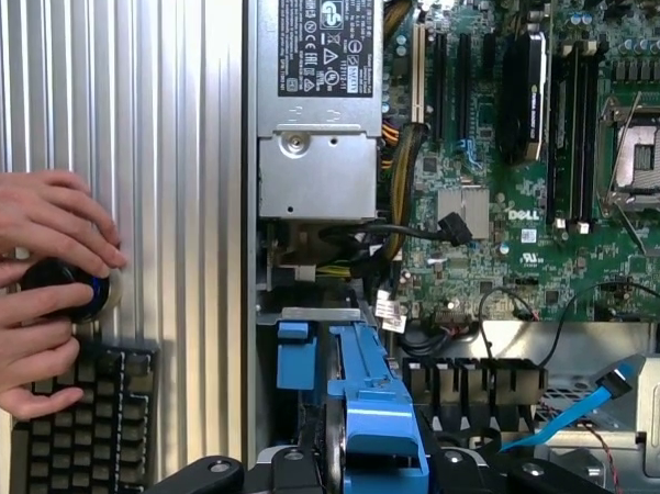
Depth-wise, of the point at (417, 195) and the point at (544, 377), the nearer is the point at (544, 377).
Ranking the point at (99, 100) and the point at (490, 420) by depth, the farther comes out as the point at (99, 100).
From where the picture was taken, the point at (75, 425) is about 38 cm away.
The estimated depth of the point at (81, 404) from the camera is 38 cm.
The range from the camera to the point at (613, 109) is 37 cm.
